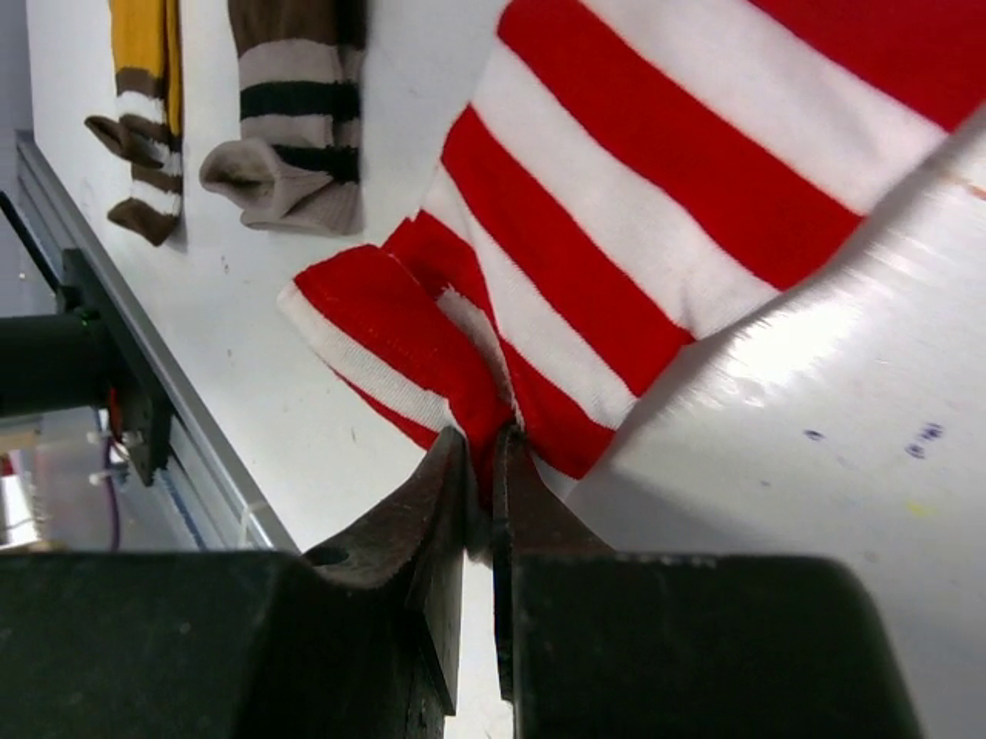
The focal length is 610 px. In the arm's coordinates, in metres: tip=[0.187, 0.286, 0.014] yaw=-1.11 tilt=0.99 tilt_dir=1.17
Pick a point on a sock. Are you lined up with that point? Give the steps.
Sock: at (288, 173)
Where the gripper would land if it went straight down: (511, 433)
Offset right in the picture ≈ -0.069 m
Offset up in the picture ≈ 0.069 m
Picture right, in the arm's axes = (cos(yaw), sin(yaw)) = (cos(-1.11), sin(-1.11)) = (0.445, -0.896)
Picture up, in the arm's axes = (-sin(yaw), cos(yaw)) = (0.896, 0.445)
Move = offset right × picture right + offset up × picture up = -0.069 × (0.445, -0.896) + 0.069 × (0.896, 0.445) = (0.031, 0.093) m
Target = tip + move = (0.187, 0.286) + (0.031, 0.093) = (0.218, 0.379) m
Distance to move = √(0.031² + 0.093²) = 0.098 m
Lined up (within 0.02 m)? 0.098 ≥ 0.02, so no
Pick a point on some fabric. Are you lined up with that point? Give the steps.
Fabric: at (658, 162)
Where the gripper would land if it went straight down: (511, 433)
Offset right in the picture ≈ 0.046 m
Offset up in the picture ≈ 0.061 m
Picture right, in the arm's axes = (cos(yaw), sin(yaw)) = (cos(-1.11), sin(-1.11)) = (0.445, -0.896)
Picture up, in the arm's axes = (-sin(yaw), cos(yaw)) = (0.896, 0.445)
Move = offset right × picture right + offset up × picture up = 0.046 × (0.445, -0.896) + 0.061 × (0.896, 0.445) = (0.075, -0.014) m
Target = tip + move = (0.187, 0.286) + (0.075, -0.014) = (0.262, 0.272) m
Distance to move = √(0.075² + (-0.014)²) = 0.076 m
Lined up (within 0.02 m)? 0.076 ≥ 0.02, so no
